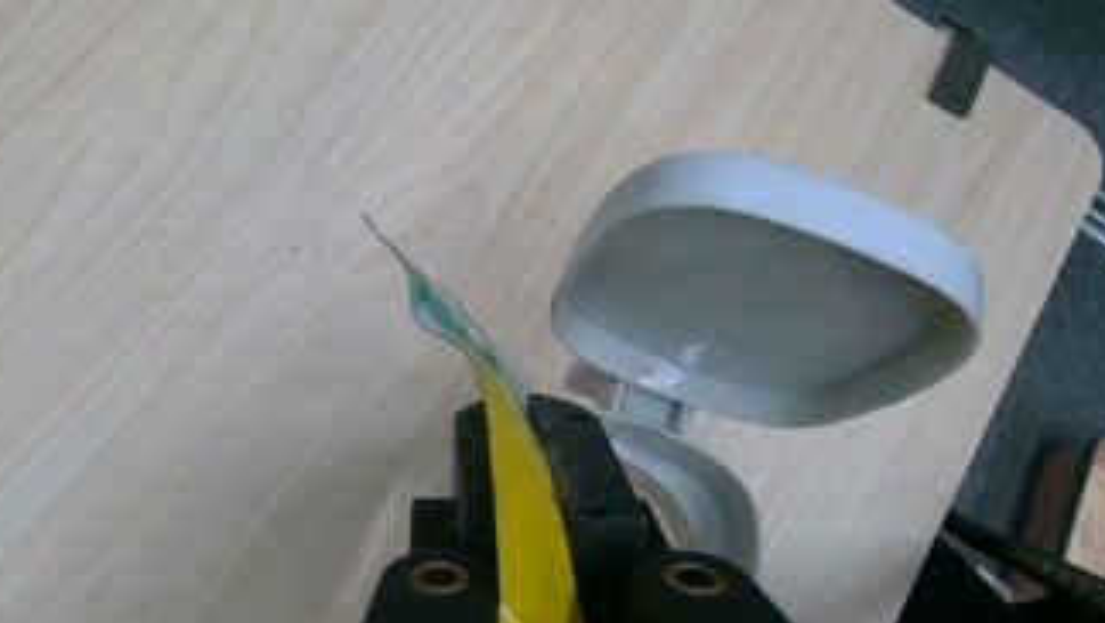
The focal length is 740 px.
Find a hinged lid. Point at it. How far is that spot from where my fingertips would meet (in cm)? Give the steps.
Where the fingertips would meet: at (523, 453), depth ≈ 11.2 cm
Hinged lid: at (761, 316), depth ≈ 15.5 cm
Forward = object depth - fingertip depth = 15.5 - 11.2 = 4.3 cm
Right of the fingertips ≈ 5.4 cm
Down from the fingertips ≈ -2.6 cm
Distance = √(forward² + right² + down²) = √(4.3² + 5.4² + (-2.6)²) = 7.4 cm
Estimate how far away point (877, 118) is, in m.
0.347
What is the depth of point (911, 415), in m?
0.312
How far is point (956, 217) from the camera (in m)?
0.339
